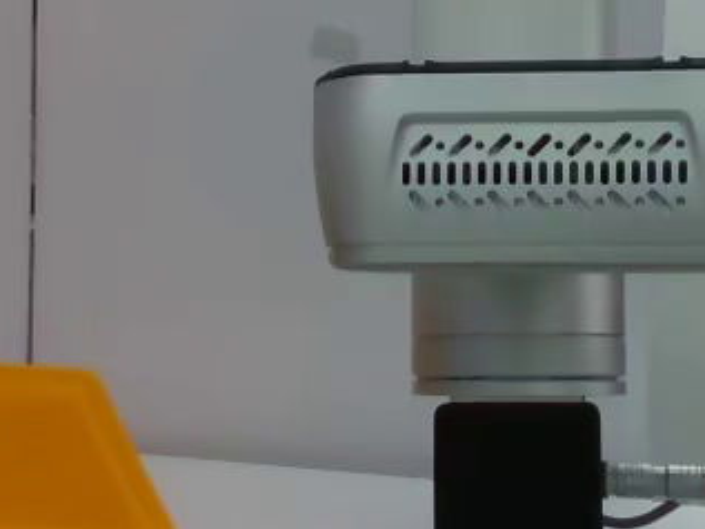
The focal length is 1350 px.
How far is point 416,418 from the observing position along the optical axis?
0.843 metres

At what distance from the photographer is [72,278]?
2.945 feet

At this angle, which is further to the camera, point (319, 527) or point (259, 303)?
point (259, 303)

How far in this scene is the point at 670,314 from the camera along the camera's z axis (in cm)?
243.0

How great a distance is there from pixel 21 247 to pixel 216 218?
0.444 feet

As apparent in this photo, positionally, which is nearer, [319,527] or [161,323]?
[319,527]

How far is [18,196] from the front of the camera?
0.898m

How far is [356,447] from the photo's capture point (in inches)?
33.68

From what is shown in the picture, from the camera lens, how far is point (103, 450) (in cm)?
52.0

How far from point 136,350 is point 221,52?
7.84 inches

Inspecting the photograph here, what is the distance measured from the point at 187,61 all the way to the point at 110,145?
0.075 metres

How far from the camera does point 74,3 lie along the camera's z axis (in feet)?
2.889

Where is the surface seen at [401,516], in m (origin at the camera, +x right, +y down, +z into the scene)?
(0.027, 0.137, 0.743)

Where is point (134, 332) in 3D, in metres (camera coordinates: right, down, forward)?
(-0.139, 0.043, 0.889)

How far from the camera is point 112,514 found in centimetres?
52.0

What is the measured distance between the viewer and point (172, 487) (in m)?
0.802

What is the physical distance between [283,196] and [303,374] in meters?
0.113

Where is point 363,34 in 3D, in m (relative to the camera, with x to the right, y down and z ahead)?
(0.007, -0.142, 0.833)

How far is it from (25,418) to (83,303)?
375 millimetres

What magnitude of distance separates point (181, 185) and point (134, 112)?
0.184 feet
